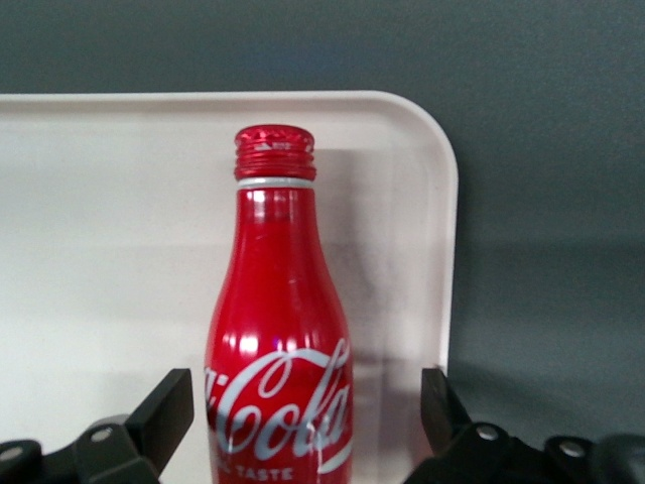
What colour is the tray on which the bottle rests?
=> The tray is white.
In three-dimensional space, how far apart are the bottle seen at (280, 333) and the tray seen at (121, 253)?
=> about 107 millimetres
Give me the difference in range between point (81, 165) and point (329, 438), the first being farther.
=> about 60 millimetres
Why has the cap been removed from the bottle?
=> The bottle's cap is still on.
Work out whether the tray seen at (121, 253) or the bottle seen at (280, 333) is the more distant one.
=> the tray
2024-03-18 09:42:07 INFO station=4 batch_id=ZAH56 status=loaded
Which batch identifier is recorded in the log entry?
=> The recorded batch identifier is ZAH56.
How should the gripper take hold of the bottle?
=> Grasp it gently around the body.
